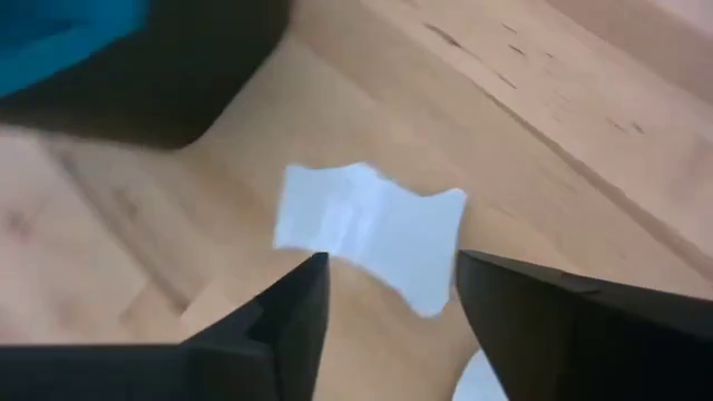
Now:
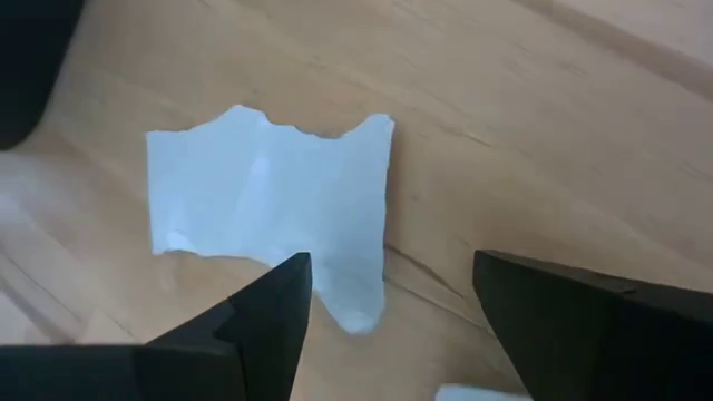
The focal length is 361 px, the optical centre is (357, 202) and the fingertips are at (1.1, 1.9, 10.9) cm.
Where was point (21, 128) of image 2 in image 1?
[188, 140]
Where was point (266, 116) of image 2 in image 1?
[377, 173]
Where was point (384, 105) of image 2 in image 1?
[460, 184]
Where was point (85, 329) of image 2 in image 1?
[196, 296]
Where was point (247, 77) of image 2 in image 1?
[367, 145]
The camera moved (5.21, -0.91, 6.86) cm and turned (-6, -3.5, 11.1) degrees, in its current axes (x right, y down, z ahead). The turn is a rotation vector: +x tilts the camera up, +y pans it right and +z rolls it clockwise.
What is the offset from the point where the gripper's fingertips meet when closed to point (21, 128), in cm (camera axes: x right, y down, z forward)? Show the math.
Match in image 1: (188, 140)
Lens distortion: small
Without the rotation = (188, 140) rotated by (6, 3.5, -11.1) degrees = (199, 134)
Disparity in x = 199 - 21 = 178 px
Pixels from centre = 199 - 357 = -158 px
Depth = (focal length * move right - pixels from centre * move ahead) / disparity = (361 * 5.21 - (-158) * 6.86) / 178 = (1880.81 - (-1083.88)) / 178 = 2964.69 / 178 = 16.7 cm
Right of the camera ~ -15.7 cm
Down from the camera ~ -3.4 cm
From the fingertips = (right, down, depth) - fingertips = (-15.7, -3.4, 16.7) - (1.1, 1.9, 10.9) = (-16.8, -5.3, 5.8) cm
Would the fingertips close on that exact spot? no
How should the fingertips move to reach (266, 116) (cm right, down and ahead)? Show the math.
Match in image 1: (377, 173)
Lens distortion: small
Without the rotation = (377, 173) rotated by (6, 3.5, -11.1) degrees = (390, 129)
Disparity in x = 390 - 266 = 124 px
Pixels from centre = 390 - 357 = 33 px
Depth = (focal length * move right - pixels from centre * move ahead) / disparity = (361 * 5.21 - 33 * 6.86) / 124 = (1880.81 - 226.38) / 124 = 1654.43 / 124 = 13.3 cm
Right of the camera = (x - centre x) * depth / focal length = (266 - 357) * 13.3 / 361 = -3.4 cm
Down from the camera = (y - centre y) * depth / focal length = (116 - 202) * 13.3 / 361 = -3.2 cm
From the fingertips = (right, down, depth) - fingertips = (-3.4, -3.2, 13.3) - (1.1, 1.9, 10.9) = (-4.5, -5.1, 2.4) cm
Would the fingertips close on that exact spot? no
